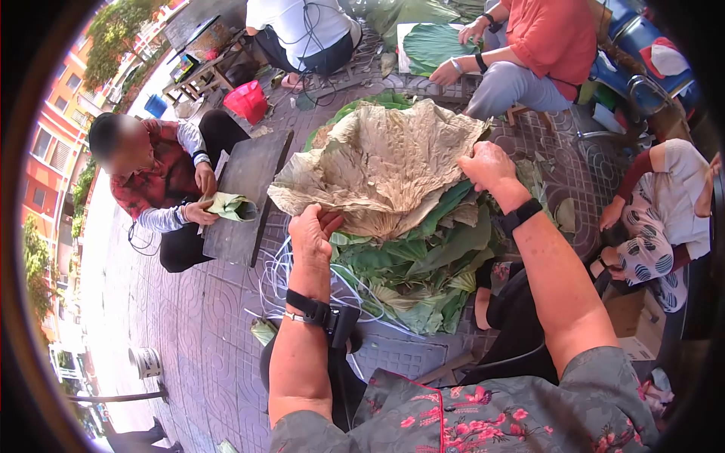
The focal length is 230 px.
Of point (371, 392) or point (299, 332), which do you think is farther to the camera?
point (371, 392)

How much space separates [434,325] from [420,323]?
0.05 m

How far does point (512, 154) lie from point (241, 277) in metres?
1.36

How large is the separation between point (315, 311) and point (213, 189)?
664 millimetres

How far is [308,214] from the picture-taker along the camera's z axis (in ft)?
1.19

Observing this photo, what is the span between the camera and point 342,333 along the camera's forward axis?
318mm

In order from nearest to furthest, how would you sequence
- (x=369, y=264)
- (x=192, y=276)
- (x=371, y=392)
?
(x=371, y=392) < (x=369, y=264) < (x=192, y=276)

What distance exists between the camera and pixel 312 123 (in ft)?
3.58

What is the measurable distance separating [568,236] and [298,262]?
995mm

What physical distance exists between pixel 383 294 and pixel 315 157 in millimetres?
502

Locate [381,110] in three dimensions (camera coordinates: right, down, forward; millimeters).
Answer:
(14, -246, 442)

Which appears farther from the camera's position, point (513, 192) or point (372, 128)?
point (372, 128)

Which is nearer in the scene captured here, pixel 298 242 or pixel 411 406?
pixel 411 406

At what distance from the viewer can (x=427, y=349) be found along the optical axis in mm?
734

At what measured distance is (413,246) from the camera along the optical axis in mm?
441

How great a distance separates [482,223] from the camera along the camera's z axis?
536 mm

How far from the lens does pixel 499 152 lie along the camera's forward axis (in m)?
0.32

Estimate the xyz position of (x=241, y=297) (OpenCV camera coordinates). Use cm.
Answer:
(-63.4, 32.8, 94.2)

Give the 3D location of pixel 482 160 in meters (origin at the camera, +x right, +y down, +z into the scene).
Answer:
(0.159, -0.100, 0.306)

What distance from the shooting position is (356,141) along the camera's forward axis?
454 mm

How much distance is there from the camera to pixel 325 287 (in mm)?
333

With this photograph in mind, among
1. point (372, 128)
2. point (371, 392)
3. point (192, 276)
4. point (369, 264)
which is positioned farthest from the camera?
point (192, 276)

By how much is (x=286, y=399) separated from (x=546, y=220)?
1.397ft
